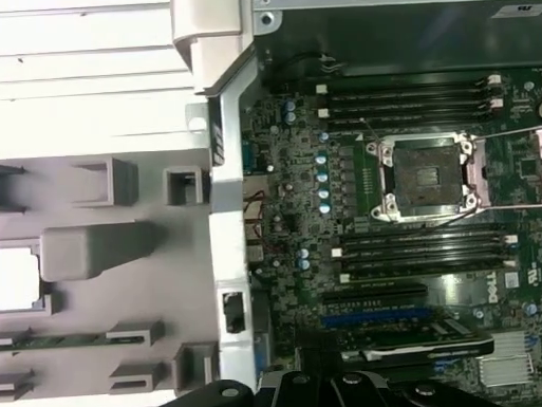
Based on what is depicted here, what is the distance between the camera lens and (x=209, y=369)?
0.333 meters

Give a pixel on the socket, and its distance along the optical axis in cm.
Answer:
[424, 177], 35.4 cm

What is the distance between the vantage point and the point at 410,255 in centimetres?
35.6

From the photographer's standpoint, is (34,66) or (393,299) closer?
(393,299)

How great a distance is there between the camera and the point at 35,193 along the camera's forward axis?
1.222 feet

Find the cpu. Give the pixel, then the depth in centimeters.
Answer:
(10,279), 35.7 centimeters

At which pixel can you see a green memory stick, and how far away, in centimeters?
(56, 339), 36.4 centimeters

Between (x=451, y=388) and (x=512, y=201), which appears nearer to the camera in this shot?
(x=451, y=388)

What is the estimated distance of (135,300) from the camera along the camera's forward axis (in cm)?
37.1

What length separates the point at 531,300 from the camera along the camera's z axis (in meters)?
0.355

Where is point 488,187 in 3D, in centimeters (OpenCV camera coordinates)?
(19.1, -1.4, 35.7)

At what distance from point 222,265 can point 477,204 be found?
250mm

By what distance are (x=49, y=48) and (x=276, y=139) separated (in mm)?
223

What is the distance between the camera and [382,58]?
324mm

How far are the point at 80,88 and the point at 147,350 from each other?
24.0 centimetres

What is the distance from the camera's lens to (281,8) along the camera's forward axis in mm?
210

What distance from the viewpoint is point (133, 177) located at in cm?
36.9

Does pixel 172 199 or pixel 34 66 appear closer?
pixel 172 199

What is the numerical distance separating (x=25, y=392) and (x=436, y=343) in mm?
336

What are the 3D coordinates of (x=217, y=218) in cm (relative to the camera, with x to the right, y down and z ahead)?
(-2.6, 0.7, 20.7)
